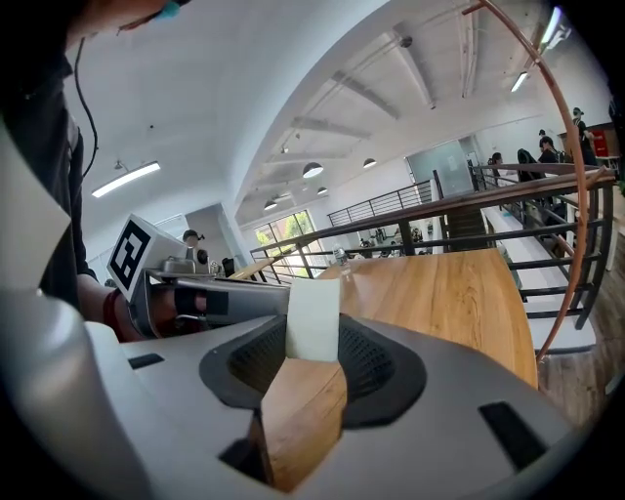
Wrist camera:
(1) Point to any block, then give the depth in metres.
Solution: (313, 319), 0.10 meters
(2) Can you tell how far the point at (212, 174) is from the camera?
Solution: I'd say 2.80 meters.
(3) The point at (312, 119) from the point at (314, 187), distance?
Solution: Straight line: 3.65 meters.
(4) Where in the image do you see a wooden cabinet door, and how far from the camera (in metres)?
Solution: I can't see the wooden cabinet door here.
